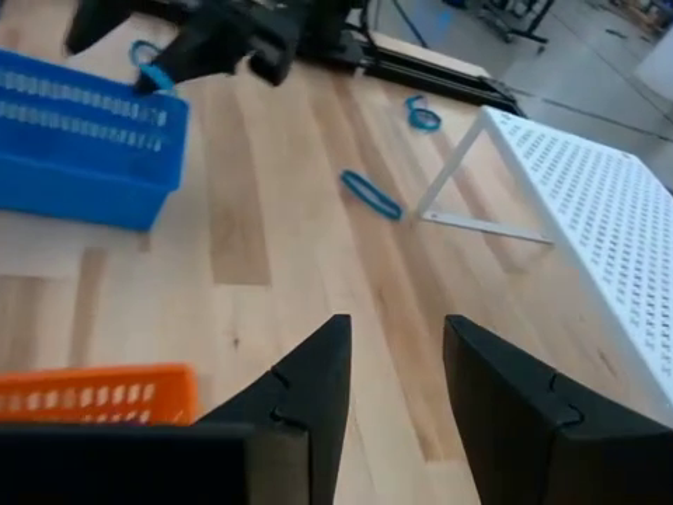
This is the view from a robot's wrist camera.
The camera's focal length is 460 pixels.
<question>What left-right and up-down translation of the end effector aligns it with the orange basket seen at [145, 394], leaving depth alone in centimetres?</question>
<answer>11.8 to the left, 9.3 down</answer>
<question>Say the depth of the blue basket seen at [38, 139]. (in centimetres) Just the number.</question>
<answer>36.1</answer>
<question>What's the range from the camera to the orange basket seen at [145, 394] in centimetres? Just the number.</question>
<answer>23.2</answer>
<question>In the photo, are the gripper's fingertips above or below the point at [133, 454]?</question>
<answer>above</answer>
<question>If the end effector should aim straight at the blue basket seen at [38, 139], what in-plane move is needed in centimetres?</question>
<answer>26.4 to the left, 1.5 up</answer>
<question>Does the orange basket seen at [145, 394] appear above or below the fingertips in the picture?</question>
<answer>below</answer>
